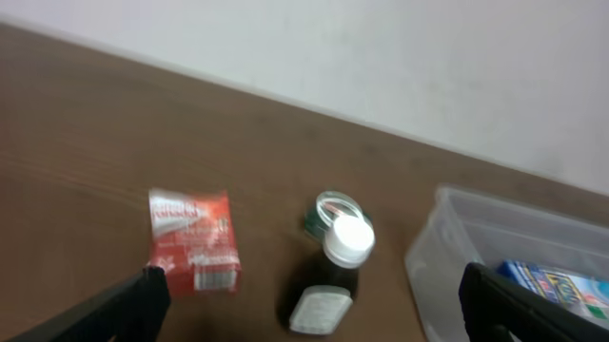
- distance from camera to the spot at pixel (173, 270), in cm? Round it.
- 23 centimeters
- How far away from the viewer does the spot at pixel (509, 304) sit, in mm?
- 72 millimeters
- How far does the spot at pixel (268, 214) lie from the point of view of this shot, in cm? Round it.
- 35 centimeters
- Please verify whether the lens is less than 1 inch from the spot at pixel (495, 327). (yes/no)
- no
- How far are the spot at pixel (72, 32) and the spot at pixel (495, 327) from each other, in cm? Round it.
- 71 centimeters
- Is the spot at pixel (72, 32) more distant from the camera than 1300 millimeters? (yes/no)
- no
